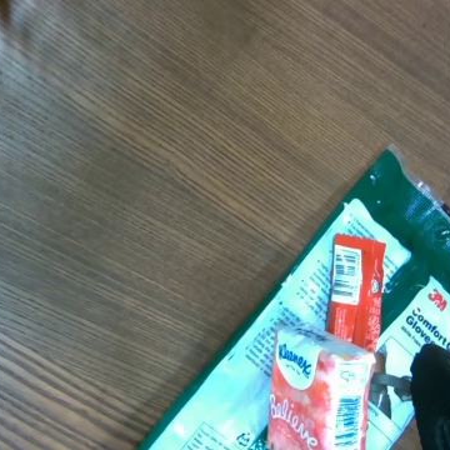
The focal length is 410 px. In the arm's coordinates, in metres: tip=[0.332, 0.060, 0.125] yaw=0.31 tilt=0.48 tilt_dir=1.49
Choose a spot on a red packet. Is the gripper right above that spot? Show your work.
Red packet: pixel (358, 269)
Where the gripper would land: (154, 281)
Gap right in the image: about 0.115 m
Gap up in the image: about 0.009 m
Image right, in the arm's axes = (cos(yaw), sin(yaw)) = (cos(0.31), sin(0.31)) = (0.952, 0.305)
Image up, in the arm's axes = (-sin(yaw), cos(yaw)) = (-0.305, 0.952)
Move = gap right * image right + gap up * image up = 0.115 * (0.952, 0.305) + 0.009 * (-0.305, 0.952) = (0.107, 0.044) m
Target = tip + move = (0.332, 0.060) + (0.107, 0.044) = (0.439, 0.104) m
Distance to move = sqrt(0.107^2 + 0.044^2) = 0.116 m
Lined up (within 0.02 m)? 0.116 >= 0.02, so no
